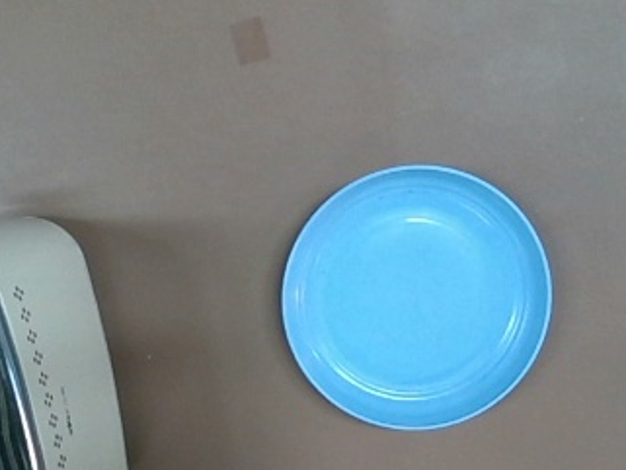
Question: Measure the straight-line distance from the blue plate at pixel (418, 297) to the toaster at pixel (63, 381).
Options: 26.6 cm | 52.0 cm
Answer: 26.6 cm

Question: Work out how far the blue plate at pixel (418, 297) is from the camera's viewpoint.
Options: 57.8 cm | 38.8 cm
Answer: 57.8 cm

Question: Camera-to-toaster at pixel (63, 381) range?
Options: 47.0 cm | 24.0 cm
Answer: 47.0 cm

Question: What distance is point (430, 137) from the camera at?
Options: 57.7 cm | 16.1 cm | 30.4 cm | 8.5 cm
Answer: 57.7 cm

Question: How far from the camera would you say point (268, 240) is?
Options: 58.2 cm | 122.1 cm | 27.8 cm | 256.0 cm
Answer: 58.2 cm

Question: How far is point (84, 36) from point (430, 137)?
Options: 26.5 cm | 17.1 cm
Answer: 26.5 cm

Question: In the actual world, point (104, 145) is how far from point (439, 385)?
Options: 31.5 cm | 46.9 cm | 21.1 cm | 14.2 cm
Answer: 31.5 cm

